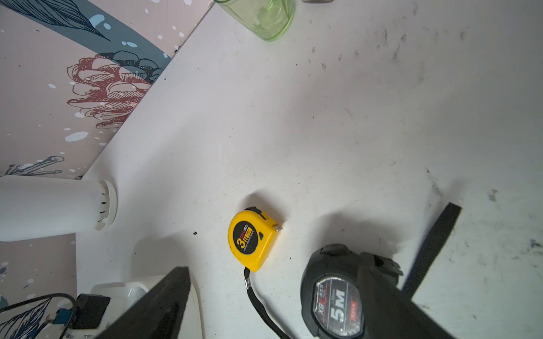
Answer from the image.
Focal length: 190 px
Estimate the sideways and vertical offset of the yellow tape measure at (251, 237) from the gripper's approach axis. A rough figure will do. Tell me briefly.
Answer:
You'd move 2 cm left and 7 cm down.
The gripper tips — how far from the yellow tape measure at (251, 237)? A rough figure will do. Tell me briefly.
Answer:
It measures 12 cm.
